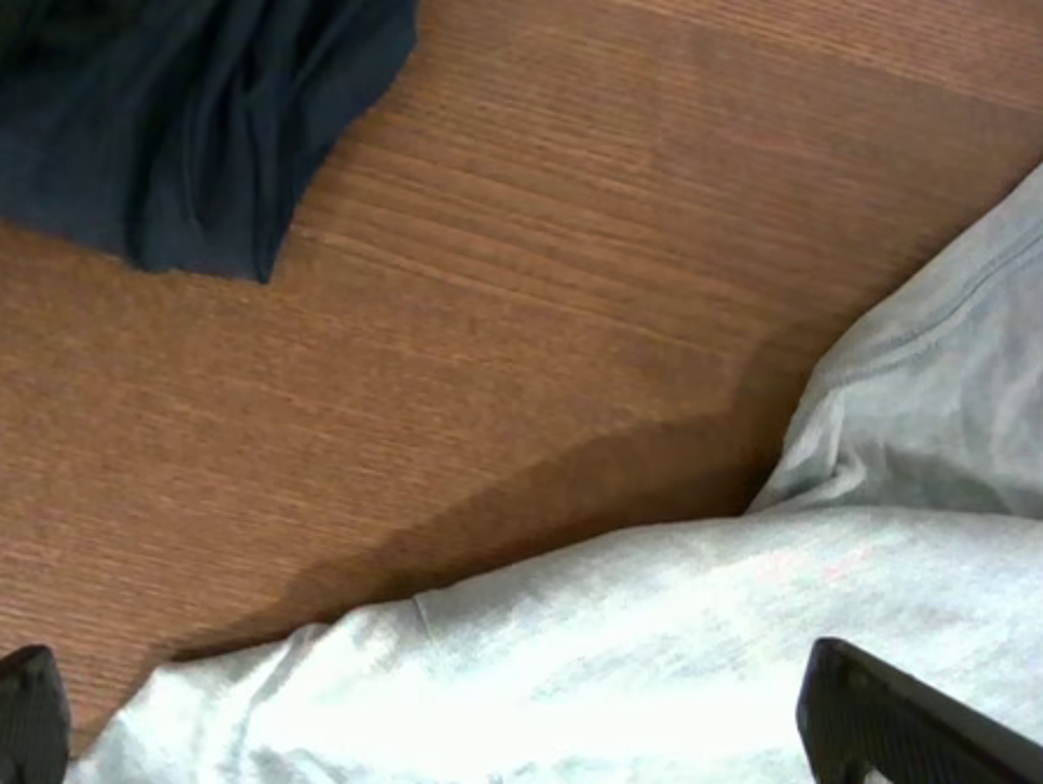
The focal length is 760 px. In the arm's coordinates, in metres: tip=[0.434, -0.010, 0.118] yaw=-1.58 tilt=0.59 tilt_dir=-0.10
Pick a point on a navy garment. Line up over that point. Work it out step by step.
Navy garment: pixel (143, 143)
Spot straight below the gripper: (408, 587)
Offset right in the picture ≈ -0.071 m
Offset up in the picture ≈ 0.116 m
Picture right, in the arm's axes = (cos(yaw), sin(yaw)) = (cos(-1.58), sin(-1.58)) = (-0.009, -1.000)
Picture up, in the arm's axes = (-sin(yaw), cos(yaw)) = (1.000, -0.009)
Move = offset right * picture right + offset up * picture up = -0.071 * (-0.009, -1.000) + 0.116 * (1.000, -0.009) = (0.117, 0.070) m
New position = tip + move = (0.434, -0.010) + (0.117, 0.070) = (0.551, 0.060) m
Length of the move = sqrt(0.117^2 + 0.070^2) = 0.136 m
Lined up before the move (within 0.02 m)? 0.136 >= 0.02, so no
